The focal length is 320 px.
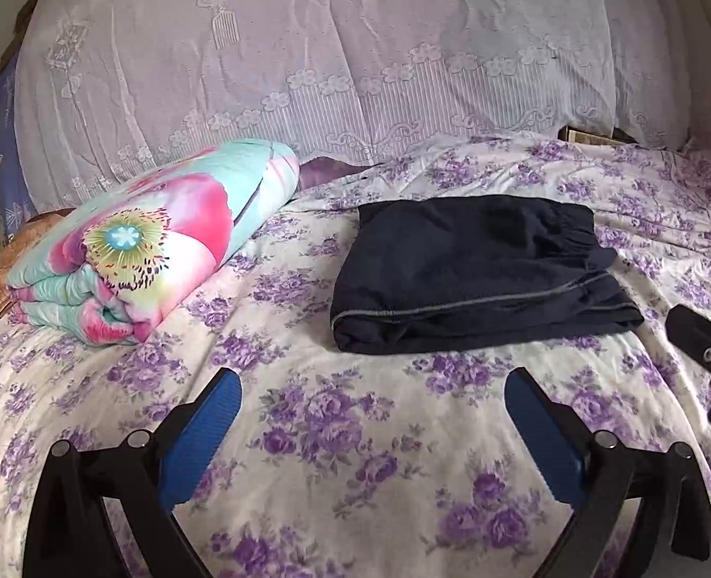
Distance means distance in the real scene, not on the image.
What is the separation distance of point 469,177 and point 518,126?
14.8 cm

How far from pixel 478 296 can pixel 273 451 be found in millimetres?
177

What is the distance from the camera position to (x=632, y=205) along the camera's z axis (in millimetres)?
319

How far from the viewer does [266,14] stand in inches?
16.19

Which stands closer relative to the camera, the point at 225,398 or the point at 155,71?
the point at 225,398

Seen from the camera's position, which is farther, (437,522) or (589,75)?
(589,75)

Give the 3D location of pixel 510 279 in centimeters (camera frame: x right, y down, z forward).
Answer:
(12.1, -0.7, 23.2)

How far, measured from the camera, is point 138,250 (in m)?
0.238

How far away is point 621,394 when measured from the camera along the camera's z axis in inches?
5.91

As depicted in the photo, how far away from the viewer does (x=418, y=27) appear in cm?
39.7

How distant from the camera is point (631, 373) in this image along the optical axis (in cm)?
16.2

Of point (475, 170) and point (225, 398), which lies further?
point (475, 170)

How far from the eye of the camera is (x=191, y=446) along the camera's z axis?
0.244 ft

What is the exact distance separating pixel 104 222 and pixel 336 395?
26.8cm

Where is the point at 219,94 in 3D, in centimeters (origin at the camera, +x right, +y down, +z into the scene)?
(-26.6, -37.0, 49.8)

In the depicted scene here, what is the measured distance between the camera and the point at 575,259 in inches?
8.82

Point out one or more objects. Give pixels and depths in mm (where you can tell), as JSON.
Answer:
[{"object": "bed", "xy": [354, 463], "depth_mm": 157}, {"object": "folded floral quilt", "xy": [160, 248], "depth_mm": 258}, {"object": "white lace cloth", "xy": [323, 43]}]

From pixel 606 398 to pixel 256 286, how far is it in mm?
327
